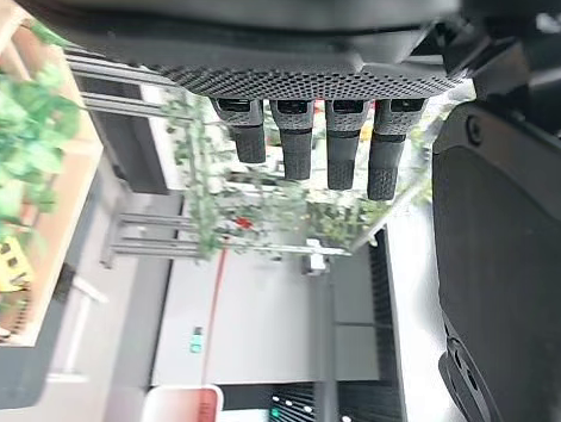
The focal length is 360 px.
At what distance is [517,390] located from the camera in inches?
2.84

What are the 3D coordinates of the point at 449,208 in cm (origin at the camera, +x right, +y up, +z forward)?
(4.0, 0.1, 8.2)

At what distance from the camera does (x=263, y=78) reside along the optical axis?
0.278 feet

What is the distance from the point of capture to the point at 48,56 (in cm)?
53.8

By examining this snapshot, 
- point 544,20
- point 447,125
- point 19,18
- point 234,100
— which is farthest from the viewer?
point 19,18

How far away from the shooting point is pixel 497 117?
6.1cm

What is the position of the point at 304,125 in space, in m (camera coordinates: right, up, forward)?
(0.011, 0.038, 0.162)

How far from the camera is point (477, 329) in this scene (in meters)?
0.08

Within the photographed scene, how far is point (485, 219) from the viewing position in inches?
2.73

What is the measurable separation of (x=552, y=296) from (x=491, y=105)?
35 millimetres

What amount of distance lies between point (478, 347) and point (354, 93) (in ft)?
0.23

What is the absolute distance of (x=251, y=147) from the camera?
7.21 inches

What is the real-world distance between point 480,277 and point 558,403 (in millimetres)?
26

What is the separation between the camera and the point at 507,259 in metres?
0.07

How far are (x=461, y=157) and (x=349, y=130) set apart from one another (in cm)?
9.3

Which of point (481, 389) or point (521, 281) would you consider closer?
point (521, 281)

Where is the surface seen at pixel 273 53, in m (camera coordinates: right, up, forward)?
(-0.001, 0.027, 0.063)

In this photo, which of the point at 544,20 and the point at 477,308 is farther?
the point at 477,308

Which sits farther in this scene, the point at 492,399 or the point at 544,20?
the point at 492,399

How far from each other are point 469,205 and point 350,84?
1.55 inches

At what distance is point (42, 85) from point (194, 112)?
721mm

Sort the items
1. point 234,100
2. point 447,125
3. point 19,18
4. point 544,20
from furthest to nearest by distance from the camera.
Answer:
point 19,18 → point 234,100 → point 447,125 → point 544,20

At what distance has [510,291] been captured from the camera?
0.07 metres
